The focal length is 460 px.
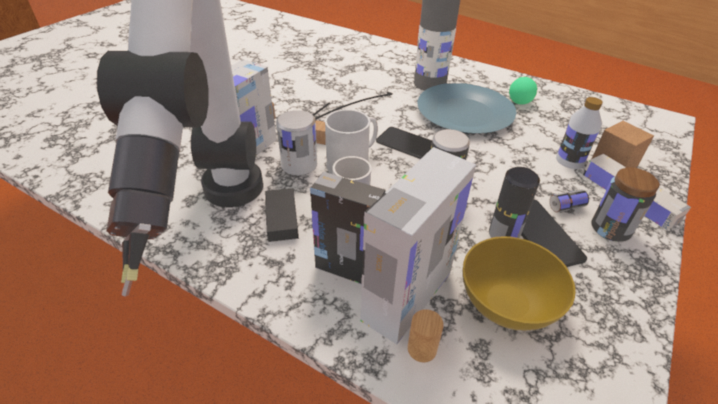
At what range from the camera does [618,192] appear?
2.417ft

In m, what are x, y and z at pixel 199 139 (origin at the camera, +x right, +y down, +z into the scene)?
(-0.267, -0.104, 0.765)

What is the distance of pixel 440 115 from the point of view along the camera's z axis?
42.70 inches

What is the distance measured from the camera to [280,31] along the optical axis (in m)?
1.458

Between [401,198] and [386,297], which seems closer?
[401,198]

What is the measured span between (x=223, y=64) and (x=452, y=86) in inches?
25.82

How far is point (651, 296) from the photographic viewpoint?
70.5cm

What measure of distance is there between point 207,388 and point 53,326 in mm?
566

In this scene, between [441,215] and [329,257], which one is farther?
[329,257]

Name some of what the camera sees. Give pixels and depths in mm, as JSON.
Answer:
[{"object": "battery", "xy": [569, 200], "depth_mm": 826}, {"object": "phone", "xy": [405, 142], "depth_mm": 991}, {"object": "box", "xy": [280, 215], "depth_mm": 787}, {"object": "can", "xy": [514, 202], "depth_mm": 714}]

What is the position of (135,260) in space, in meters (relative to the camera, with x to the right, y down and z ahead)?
(-0.221, 0.058, 0.452)

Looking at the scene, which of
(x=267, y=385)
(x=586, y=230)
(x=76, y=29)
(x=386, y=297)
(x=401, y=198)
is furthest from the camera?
(x=76, y=29)

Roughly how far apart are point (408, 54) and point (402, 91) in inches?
8.98

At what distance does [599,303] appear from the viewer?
2.274 ft

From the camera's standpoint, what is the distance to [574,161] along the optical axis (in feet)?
3.061

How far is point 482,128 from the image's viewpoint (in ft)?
3.388

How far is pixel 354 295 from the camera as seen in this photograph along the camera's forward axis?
0.695 meters

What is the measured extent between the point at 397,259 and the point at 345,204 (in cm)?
12.3
